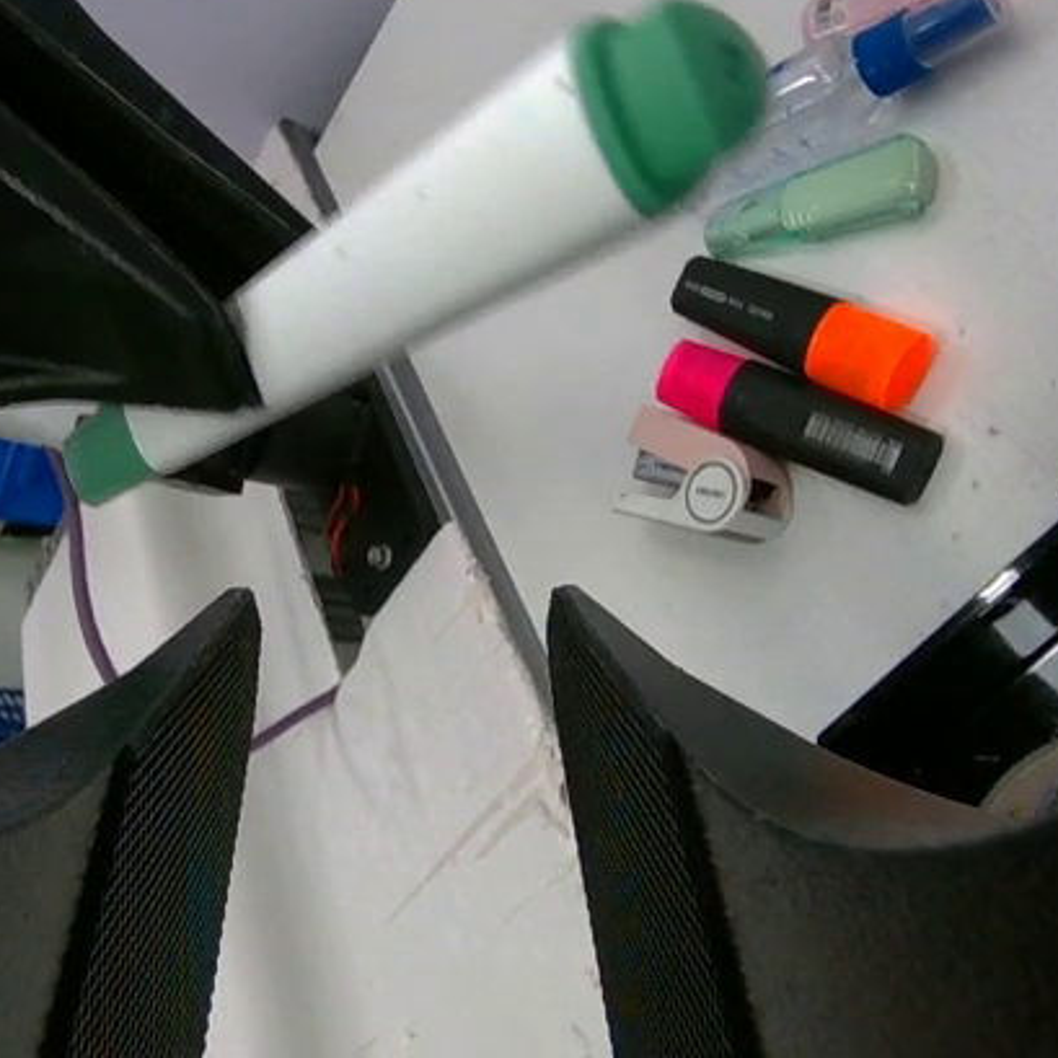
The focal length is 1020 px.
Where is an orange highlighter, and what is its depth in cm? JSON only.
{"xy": [849, 347], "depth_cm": 31.6}
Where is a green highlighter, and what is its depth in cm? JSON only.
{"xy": [878, 184], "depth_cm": 32.1}
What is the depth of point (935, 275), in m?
0.313
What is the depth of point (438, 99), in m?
0.579
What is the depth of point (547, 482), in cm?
44.3
